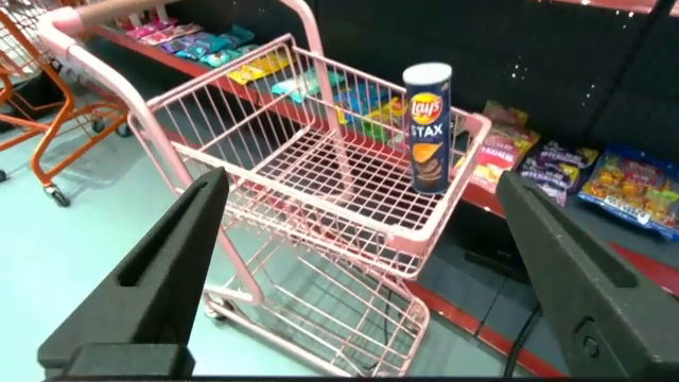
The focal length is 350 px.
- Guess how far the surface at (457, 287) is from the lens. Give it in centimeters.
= 103.5
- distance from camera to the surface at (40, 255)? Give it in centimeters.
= 130.0
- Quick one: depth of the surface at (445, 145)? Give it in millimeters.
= 539
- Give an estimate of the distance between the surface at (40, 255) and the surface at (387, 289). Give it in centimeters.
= 132.3
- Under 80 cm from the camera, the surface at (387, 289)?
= No
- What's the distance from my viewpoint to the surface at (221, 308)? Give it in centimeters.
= 101.5
